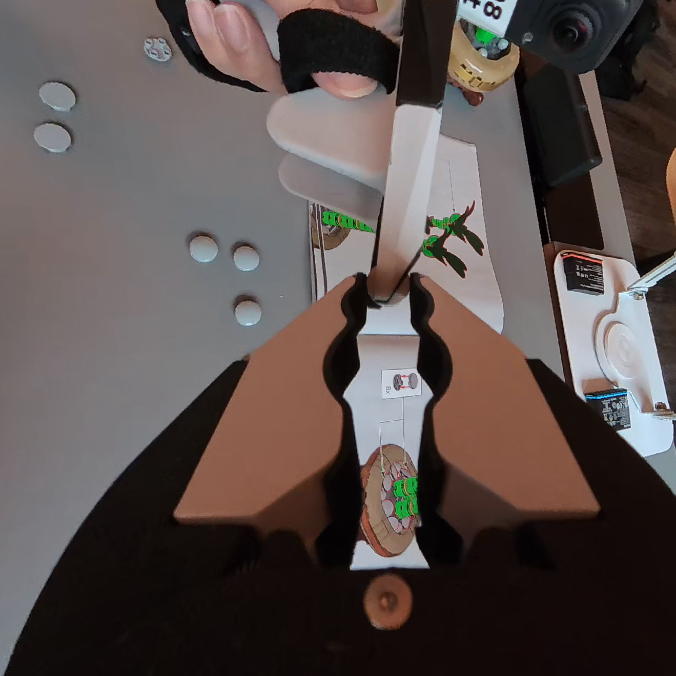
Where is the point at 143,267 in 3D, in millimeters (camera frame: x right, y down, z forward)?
(-109, -42, 256)

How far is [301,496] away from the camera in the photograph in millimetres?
70

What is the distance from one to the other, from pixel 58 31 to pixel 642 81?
2988 mm

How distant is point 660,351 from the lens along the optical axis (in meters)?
1.694

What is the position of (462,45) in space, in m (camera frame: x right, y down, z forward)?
(0.109, -0.255, 0.331)

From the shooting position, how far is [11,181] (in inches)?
9.41

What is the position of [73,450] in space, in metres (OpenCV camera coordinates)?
(-0.128, 0.055, 0.231)

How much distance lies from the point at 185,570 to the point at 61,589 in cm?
1.6

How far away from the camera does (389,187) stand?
0.435ft

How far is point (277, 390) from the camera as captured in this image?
0.295 feet

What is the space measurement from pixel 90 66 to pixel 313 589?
0.320 metres

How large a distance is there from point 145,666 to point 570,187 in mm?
539

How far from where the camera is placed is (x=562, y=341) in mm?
399

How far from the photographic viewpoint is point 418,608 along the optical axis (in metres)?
0.051

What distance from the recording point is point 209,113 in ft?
0.944

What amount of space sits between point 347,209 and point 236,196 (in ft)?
0.465

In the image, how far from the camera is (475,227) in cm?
36.9

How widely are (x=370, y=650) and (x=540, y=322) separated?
15.48 inches
